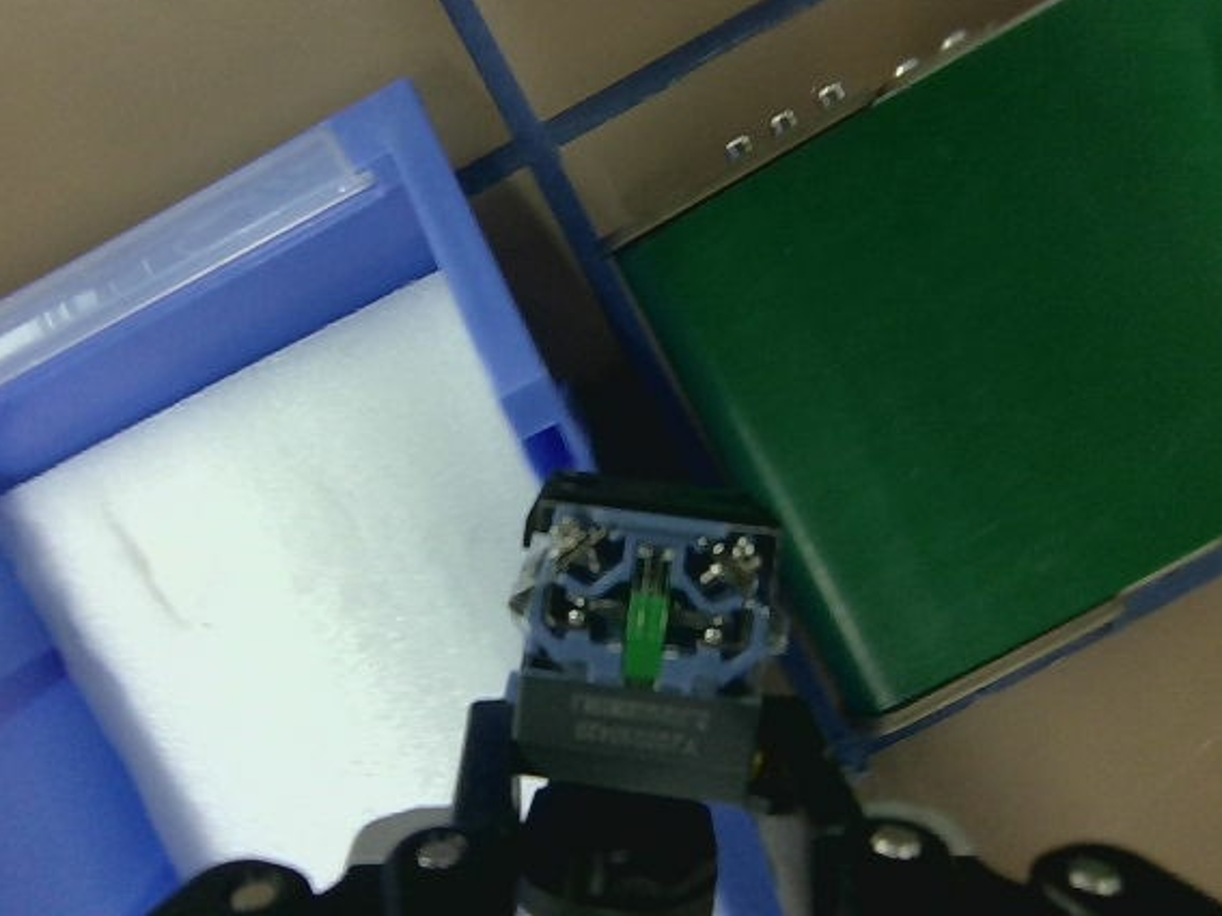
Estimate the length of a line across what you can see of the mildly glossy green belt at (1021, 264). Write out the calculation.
Real size: about 14.8 cm
Opposite edges: (918, 80), (1183, 554)
Apparent size = sqrt((1183 - 918)^2 + (554 - 80)^2) = 543 px
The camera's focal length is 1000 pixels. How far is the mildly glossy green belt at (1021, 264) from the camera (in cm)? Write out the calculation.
Distance from the camera = focal length * real size / apparent size = 1000 * 14.8 / 543 = 27.3 cm
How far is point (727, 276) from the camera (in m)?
0.265
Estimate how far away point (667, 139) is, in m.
0.330
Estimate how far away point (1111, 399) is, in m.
0.270
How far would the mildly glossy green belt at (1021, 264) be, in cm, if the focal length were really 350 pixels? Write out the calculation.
Distance from the camera = focal length * real size / apparent size = 350 * 14.8 / 543 = 9.5 cm
